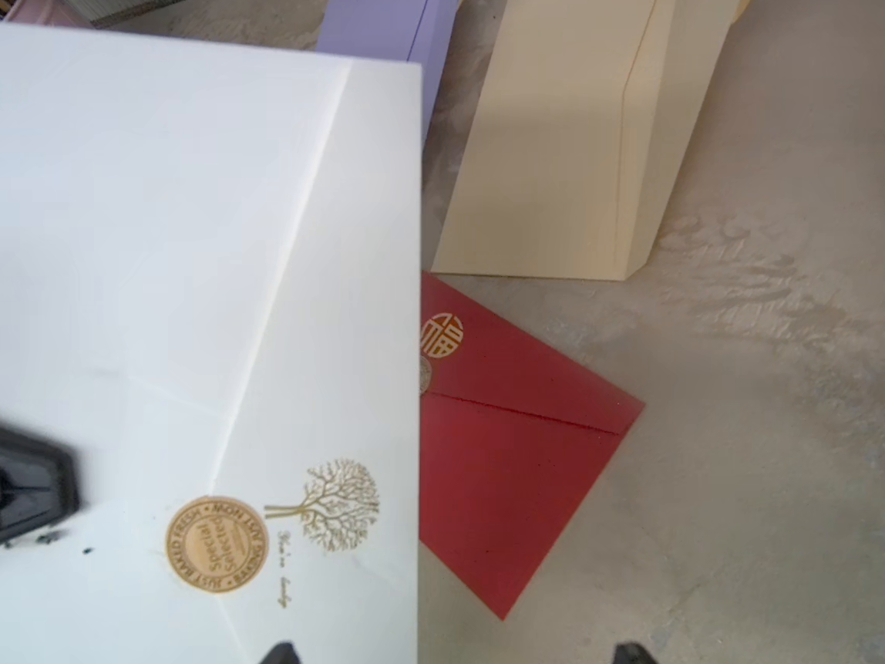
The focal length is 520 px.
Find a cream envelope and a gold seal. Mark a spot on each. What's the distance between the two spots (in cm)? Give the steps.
Cream envelope: pixel (567, 130), depth ≈ 30.6 cm
Gold seal: pixel (217, 545), depth ≈ 14.7 cm
Offset across the image ≈ 22.6 cm
Depth offset = 30.6 - 14.7 = 15.9 cm
Straight-line distance = √(offset across the image² + depth offset²) = √(22.6² + 15.9²) = 27.6 cm
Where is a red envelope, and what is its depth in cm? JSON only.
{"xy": [526, 449], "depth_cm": 25.2}
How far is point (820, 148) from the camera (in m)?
0.25
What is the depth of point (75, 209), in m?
0.13
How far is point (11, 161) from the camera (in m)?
0.12
